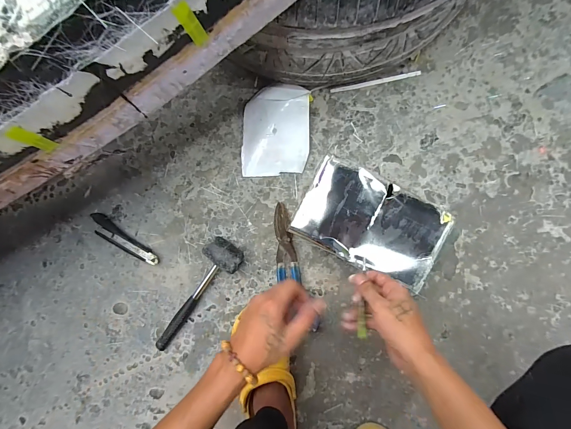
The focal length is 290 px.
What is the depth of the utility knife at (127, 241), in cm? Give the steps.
Edges: (89, 215), (156, 264)
True size parallel to the image plane ~ 17.2 cm
Size in the image = sqrt((156 - 89)**2 + (264 - 215)**2) = 83 px
Distance = focal length * true size / size in the image = 290 * 17.2 / 83 = 60.1 cm
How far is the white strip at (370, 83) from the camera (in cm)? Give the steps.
Edges: (329, 91), (421, 72)
True size parallel to the image plane ~ 19.8 cm
Size in the image = sqrt((421 - 329)**2 + (91 - 72)**2) = 94 px
Distance = focal length * true size / size in the image = 290 * 19.8 / 94 = 61.1 cm
